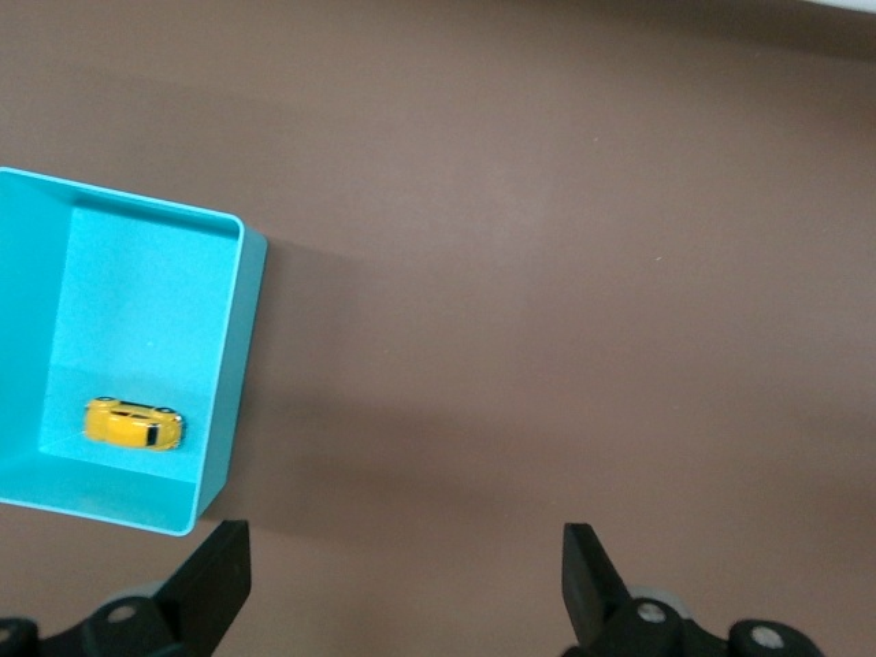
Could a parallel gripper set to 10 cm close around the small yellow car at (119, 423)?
yes

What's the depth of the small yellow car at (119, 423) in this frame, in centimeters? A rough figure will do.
approx. 56 cm

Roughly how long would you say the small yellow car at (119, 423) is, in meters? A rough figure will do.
approx. 0.10 m

